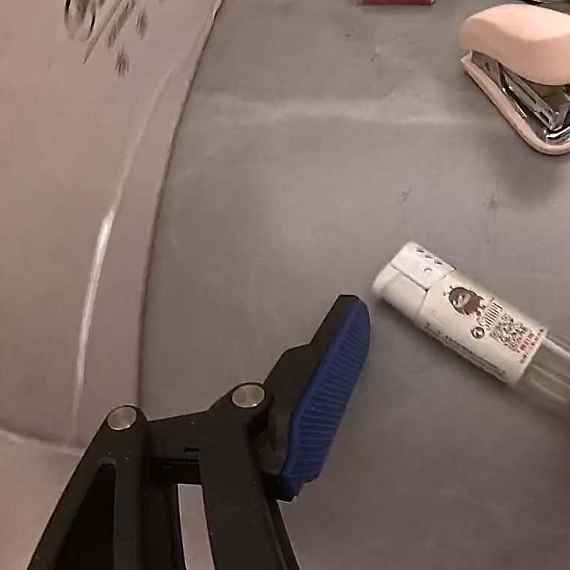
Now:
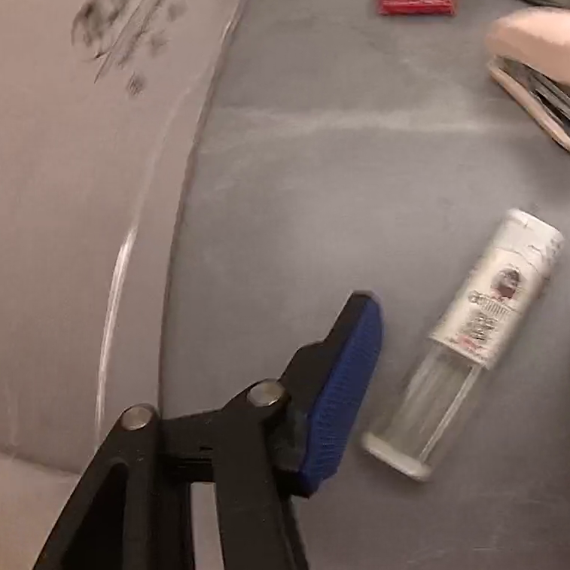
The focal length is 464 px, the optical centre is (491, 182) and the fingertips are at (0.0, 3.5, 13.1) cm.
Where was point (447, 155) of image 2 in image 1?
[414, 148]
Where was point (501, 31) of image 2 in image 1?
[472, 24]
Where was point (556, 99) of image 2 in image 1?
[524, 95]
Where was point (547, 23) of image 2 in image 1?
[517, 18]
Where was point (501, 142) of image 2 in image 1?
[468, 136]
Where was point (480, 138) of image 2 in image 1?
[448, 132]
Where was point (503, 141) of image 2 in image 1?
[470, 136]
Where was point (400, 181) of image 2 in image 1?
[366, 172]
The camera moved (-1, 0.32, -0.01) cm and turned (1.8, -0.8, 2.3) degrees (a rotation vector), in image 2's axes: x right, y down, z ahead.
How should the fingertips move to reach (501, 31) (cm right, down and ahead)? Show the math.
In image 1: (472, 24)
Lens distortion: small
With the camera's turn undone = (472, 24) rotated by (-1.8, 0.8, -2.3) degrees = (473, 41)
Shift in x = 473 - 501 = -28 px
Pixels from centre = 473 - 491 = -18 px
Depth = (focal length * move right - pixels from centre * move ahead) / shift = (464 * (-1) - (-18) * (-0.01)) / (-28) = (-464 - 0.18) / (-28) = -464.18 / (-28) = 16.6 cm
Right of the camera ≈ 0.4 cm
Down from the camera ≈ -5.6 cm
Offset = (right, down, depth) - fingertips = (0.4, -5.6, 16.6) - (0.0, 3.5, 13.1) = (0.4, -9.1, 3.5) cm
Would closing now pinch that exact spot? no
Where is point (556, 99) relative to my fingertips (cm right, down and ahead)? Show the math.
In image 1: (524, 95)
Lens distortion: small
With the camera's turn undone = (524, 95) rotated by (-1.8, 0.8, -2.3) degrees = (527, 109)
Shift in x = 527 - 556 = -29 px
Pixels from centre = 527 - 491 = 36 px
Depth = (focal length * move right - pixels from centre * move ahead) / shift = (464 * (-1) - 36 * (-0.01)) / (-29) = (-464 - (-0.36)) / (-29) = -463.64 / (-29) = 16.0 cm
Right of the camera = (x - centre x) * depth / focal length = (556 - 491) * 16.0 / 464 = 2.2 cm
Down from the camera = (y - centre y) * depth / focal length = (99 - 182) * 16.0 / 464 = -2.9 cm
Offset = (right, down, depth) - fingertips = (2.2, -2.9, 16.0) - (0.0, 3.5, 13.1) = (2.2, -6.4, 2.9) cm
Would closing now pinch that exact spot? no
